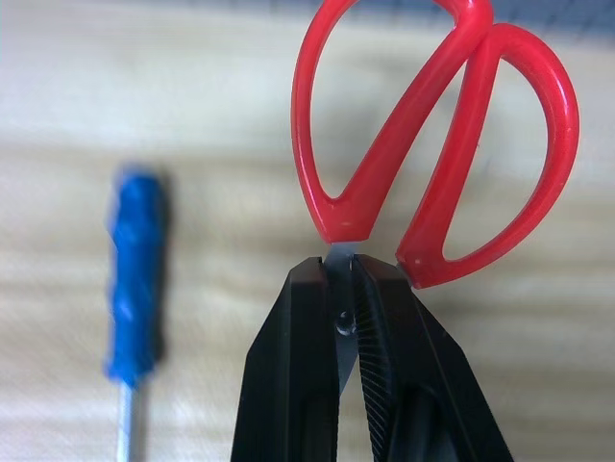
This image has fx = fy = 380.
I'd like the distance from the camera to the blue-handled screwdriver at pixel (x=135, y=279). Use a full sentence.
The camera depth at the blue-handled screwdriver at pixel (x=135, y=279) is 16.0 cm.
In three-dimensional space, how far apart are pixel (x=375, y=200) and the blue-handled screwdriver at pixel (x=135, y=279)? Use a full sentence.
The segment joining pixel (x=375, y=200) and the blue-handled screwdriver at pixel (x=135, y=279) has a length of 11.6 cm.
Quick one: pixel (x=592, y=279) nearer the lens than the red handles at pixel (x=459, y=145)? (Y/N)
N
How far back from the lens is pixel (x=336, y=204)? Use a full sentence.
Pixel (x=336, y=204) sits 9.3 cm from the camera.
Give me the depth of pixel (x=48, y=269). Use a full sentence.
Relative to the camera, pixel (x=48, y=269) sits at a depth of 16.6 cm.
